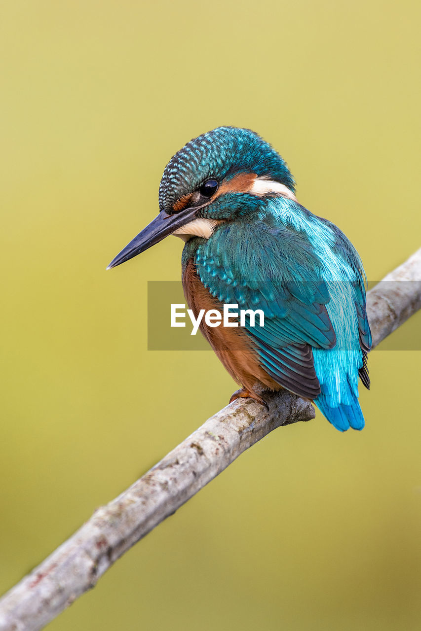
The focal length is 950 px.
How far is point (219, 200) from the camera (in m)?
0.335
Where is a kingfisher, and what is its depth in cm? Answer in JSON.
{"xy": [264, 272], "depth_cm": 32.4}
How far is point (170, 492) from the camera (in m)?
0.262
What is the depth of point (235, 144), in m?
0.339
